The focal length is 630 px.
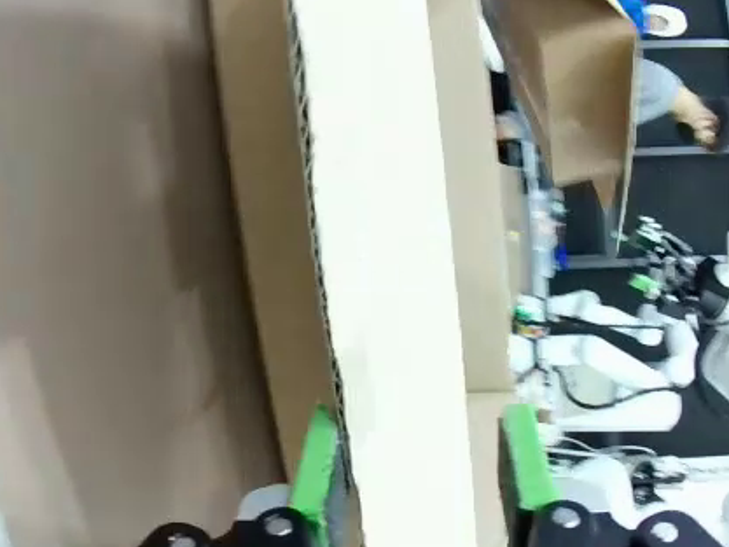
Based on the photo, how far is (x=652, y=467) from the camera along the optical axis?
207.0cm

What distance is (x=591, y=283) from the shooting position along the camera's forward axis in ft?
16.431

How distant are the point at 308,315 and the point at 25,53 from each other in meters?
0.167

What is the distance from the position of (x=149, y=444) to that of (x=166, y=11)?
0.176 meters

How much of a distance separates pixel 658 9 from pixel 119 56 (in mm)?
3525

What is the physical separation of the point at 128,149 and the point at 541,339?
2.298 meters

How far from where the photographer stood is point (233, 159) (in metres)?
0.286

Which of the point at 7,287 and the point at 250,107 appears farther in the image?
the point at 250,107

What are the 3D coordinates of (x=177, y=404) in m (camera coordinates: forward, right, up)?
(0.250, -0.077, -0.054)

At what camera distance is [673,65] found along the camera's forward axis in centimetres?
425.9

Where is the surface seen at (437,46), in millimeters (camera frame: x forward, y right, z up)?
(475, 57, 179)

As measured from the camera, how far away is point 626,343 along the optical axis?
2332 mm

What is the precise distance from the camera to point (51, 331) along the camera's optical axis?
186 millimetres

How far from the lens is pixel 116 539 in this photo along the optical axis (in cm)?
20.4

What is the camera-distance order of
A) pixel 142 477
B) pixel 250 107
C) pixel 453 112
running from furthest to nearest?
pixel 453 112, pixel 250 107, pixel 142 477

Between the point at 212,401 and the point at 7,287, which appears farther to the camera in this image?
the point at 212,401

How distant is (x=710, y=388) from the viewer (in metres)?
0.921

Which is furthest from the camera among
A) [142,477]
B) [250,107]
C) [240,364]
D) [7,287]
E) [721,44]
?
[721,44]

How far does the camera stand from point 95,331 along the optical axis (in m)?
0.206

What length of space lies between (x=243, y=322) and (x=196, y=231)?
5.7cm

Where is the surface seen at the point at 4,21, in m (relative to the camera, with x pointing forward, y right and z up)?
(0.161, -0.110, 0.076)

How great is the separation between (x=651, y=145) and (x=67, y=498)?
4987 mm

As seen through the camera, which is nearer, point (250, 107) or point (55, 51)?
point (55, 51)
